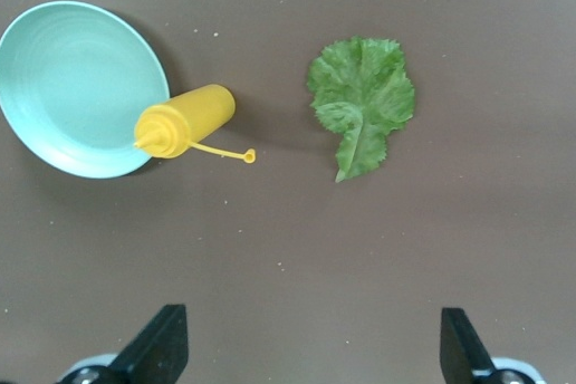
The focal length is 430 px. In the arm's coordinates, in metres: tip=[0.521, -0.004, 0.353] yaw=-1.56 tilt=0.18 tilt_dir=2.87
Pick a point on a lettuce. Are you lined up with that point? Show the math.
Lettuce: at (360, 85)
Spot straight below the gripper: (348, 128)
Offset right in the picture: about 0.013 m
Offset up in the picture: about 0.047 m
Picture right, in the arm's axes = (cos(yaw), sin(yaw)) = (cos(-1.56), sin(-1.56)) = (0.011, -1.000)
Picture up, in the arm's axes = (-sin(yaw), cos(yaw)) = (1.000, 0.011)
Move = offset right * picture right + offset up * picture up = 0.013 * (0.011, -1.000) + 0.047 * (1.000, 0.011) = (0.047, -0.012) m
Goal = tip + move = (0.521, -0.004) + (0.047, -0.012) = (0.568, -0.016) m
Distance to move = sqrt(0.047^2 + (-0.012)^2) = 0.049 m
Lined up (within 0.02 m)? 0.049 >= 0.02, so no
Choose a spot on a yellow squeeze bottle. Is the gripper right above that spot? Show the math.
Yellow squeeze bottle: at (173, 125)
Spot straight below the gripper: (348, 128)
Offset right in the picture: about -0.142 m
Offset up in the picture: about 0.033 m
Picture right, in the arm's axes = (cos(yaw), sin(yaw)) = (cos(-1.56), sin(-1.56)) = (0.011, -1.000)
Picture up, in the arm's axes = (-sin(yaw), cos(yaw)) = (1.000, 0.011)
Move = offset right * picture right + offset up * picture up = -0.142 * (0.011, -1.000) + 0.033 * (1.000, 0.011) = (0.031, 0.142) m
Goal = tip + move = (0.521, -0.004) + (0.031, 0.142) = (0.552, 0.138) m
Distance to move = sqrt(0.031^2 + 0.142^2) = 0.145 m
Lined up (within 0.02 m)? 0.145 >= 0.02, so no
